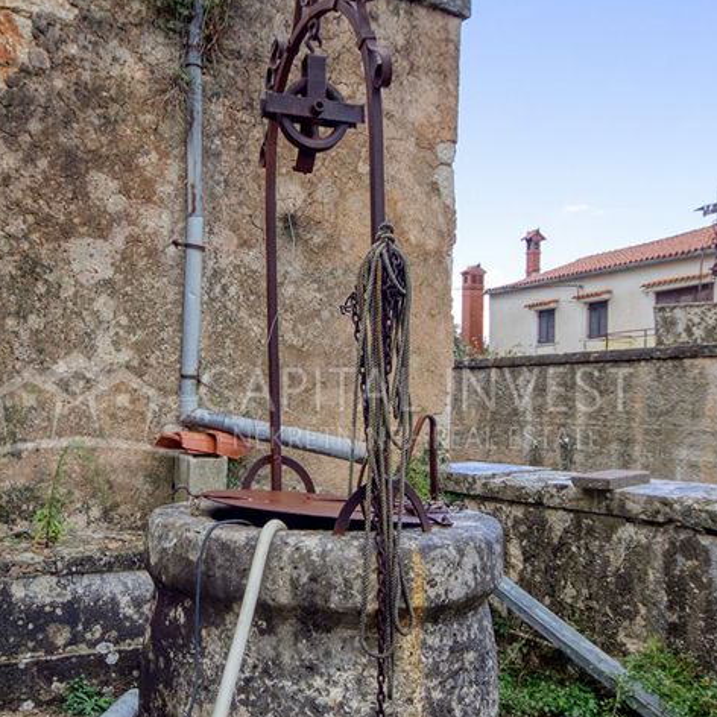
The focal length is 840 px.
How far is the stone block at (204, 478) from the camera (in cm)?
492.2
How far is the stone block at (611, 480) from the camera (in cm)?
430.1
